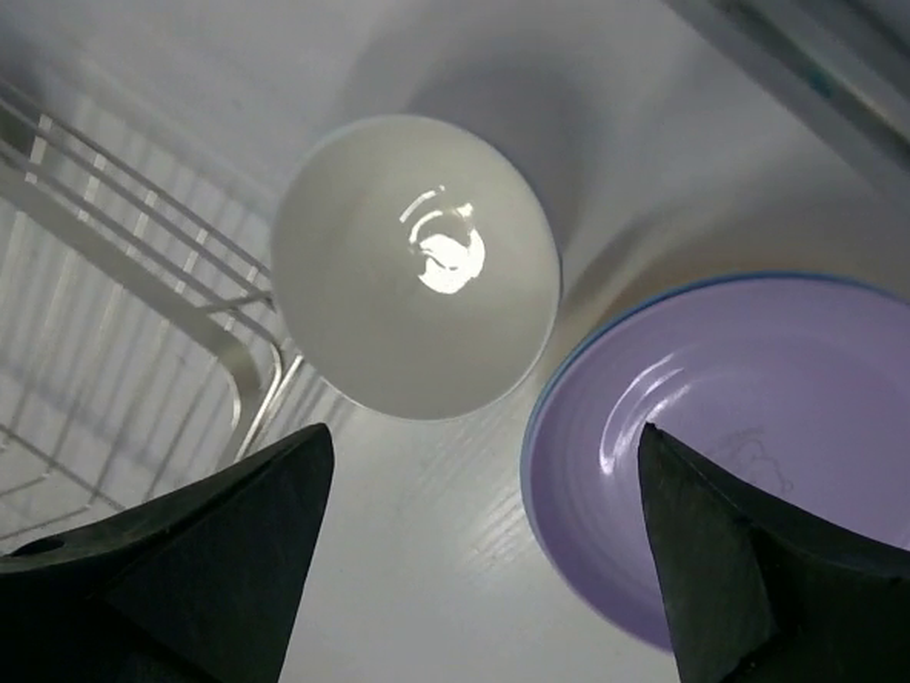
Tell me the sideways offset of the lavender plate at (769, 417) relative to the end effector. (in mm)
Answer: Best guess: 119 millimetres to the right.
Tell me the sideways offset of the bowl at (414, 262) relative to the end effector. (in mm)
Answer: Best guess: 39 millimetres to the left.
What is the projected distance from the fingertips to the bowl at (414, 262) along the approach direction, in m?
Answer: About 0.142 metres along the axis.
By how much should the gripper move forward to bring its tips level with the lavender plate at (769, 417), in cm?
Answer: 6.9 centimetres.
